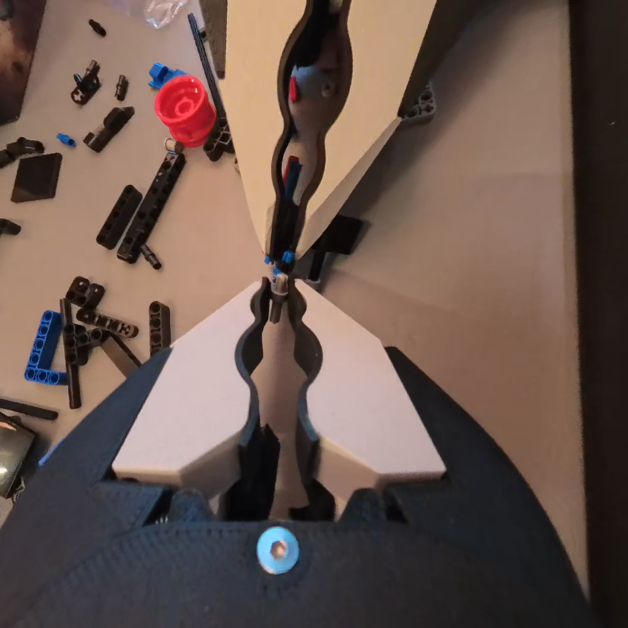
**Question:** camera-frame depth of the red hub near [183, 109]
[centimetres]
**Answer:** Around 19.0 centimetres

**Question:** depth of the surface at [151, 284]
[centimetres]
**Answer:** Around 17.8 centimetres

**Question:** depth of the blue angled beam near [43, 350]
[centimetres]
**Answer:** Around 16.8 centimetres

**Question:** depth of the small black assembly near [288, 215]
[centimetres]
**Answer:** Around 14.1 centimetres

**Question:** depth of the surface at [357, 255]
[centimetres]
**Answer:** Around 16.7 centimetres

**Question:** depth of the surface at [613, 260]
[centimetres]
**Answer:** Around 14.0 centimetres

